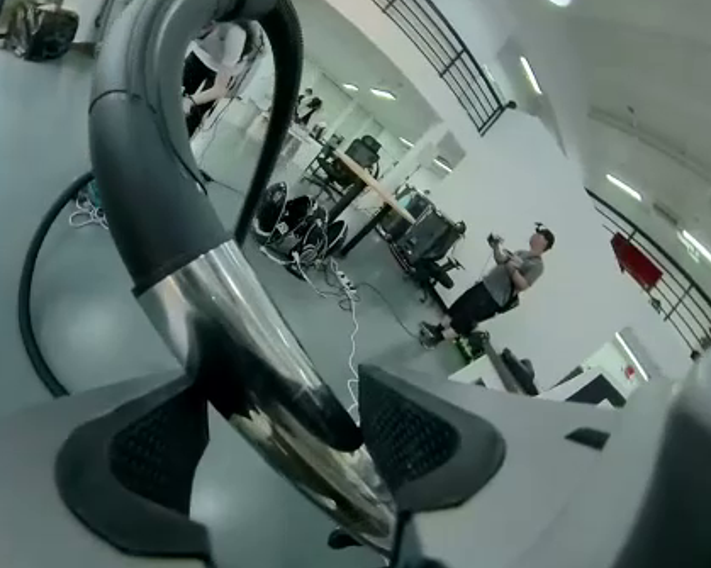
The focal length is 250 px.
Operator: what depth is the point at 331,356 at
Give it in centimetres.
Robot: About 146.5 centimetres
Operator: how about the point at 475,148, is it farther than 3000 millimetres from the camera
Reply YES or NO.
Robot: YES
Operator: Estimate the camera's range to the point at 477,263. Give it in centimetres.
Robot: About 418.2 centimetres
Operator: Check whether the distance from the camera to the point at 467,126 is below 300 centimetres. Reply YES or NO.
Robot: NO
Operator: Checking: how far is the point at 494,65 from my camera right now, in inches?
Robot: About 159.0 inches
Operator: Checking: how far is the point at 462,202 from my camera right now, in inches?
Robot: About 185.6 inches
